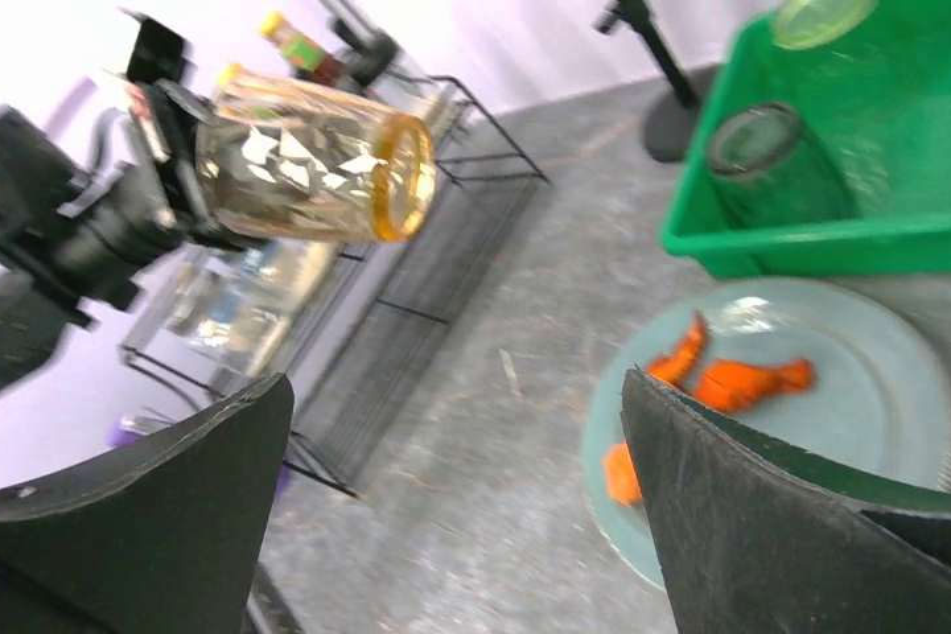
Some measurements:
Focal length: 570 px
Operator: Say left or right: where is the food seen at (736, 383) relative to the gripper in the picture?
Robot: right
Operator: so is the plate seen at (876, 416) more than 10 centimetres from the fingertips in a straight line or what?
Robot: yes
